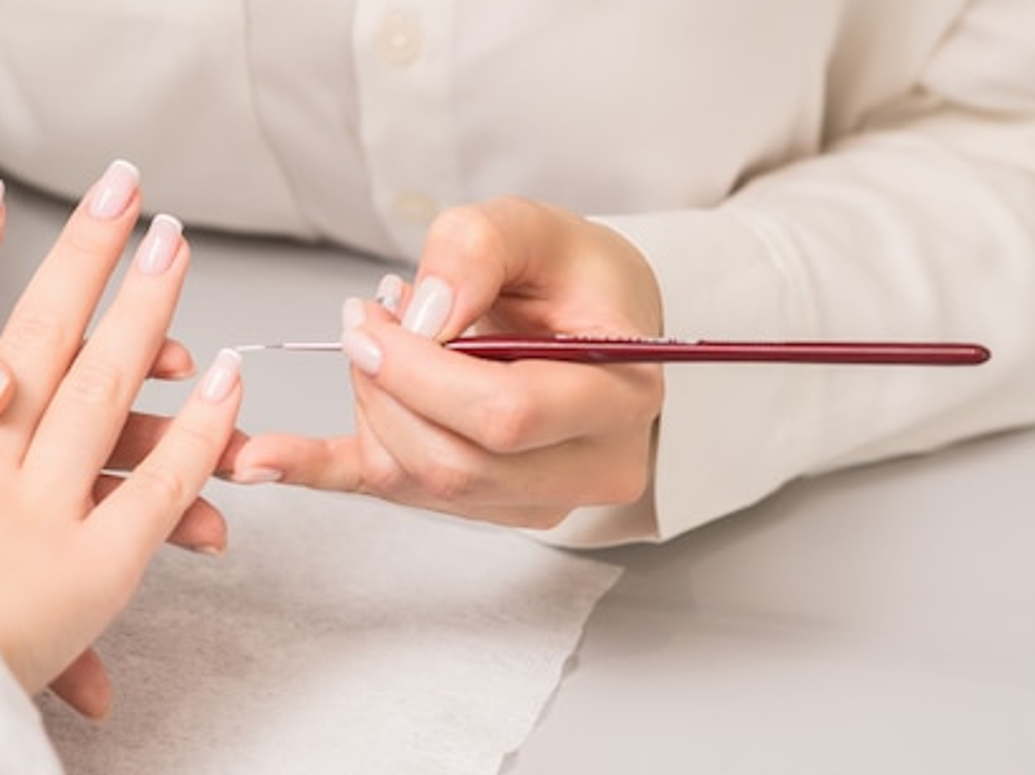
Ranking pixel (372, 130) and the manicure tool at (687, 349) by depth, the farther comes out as pixel (372, 130).
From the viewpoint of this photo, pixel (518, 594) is 82.0 centimetres away.
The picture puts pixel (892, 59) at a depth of 93.7 centimetres.
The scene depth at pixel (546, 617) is 81.0 centimetres.
